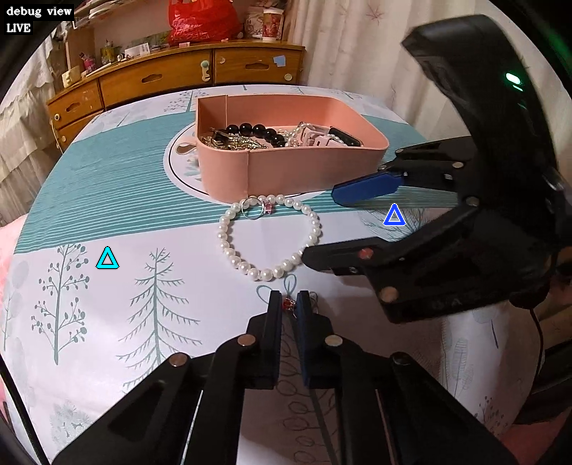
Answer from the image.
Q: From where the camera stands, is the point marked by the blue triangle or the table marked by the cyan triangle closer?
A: table marked by the cyan triangle
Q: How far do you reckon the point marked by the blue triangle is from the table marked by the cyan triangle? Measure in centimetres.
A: 24.9
